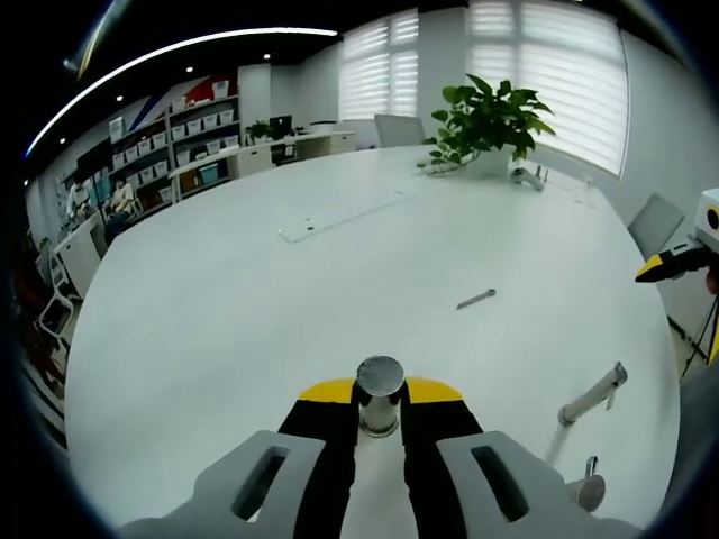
> Tell me how far it is between the upright metal pin @ (381, 381) and the surface at (226, 392). I need it in cm.
12.9 cm
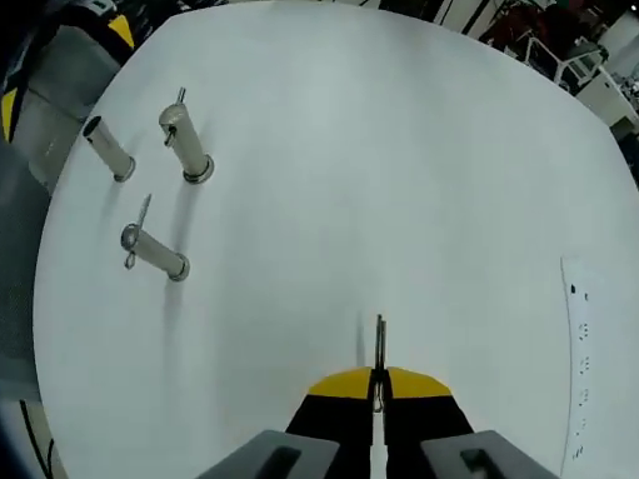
> Tell me how far it is between the surface at (493, 414) and the surface at (144, 324). I need it in cm.
27.5 cm
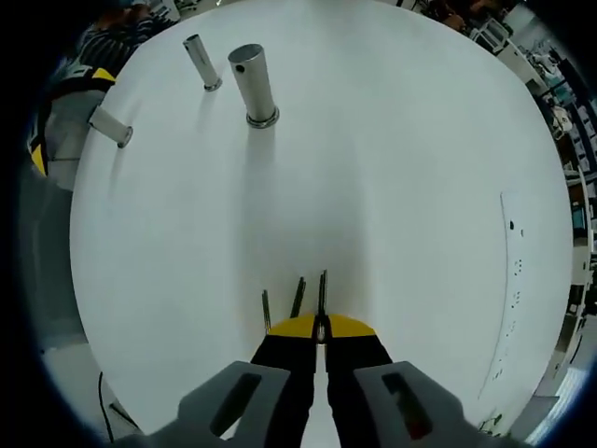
> Tell me how far it is between the table @ (410, 224) and the surface at (431, 276). I need it in cm.
4.4 cm
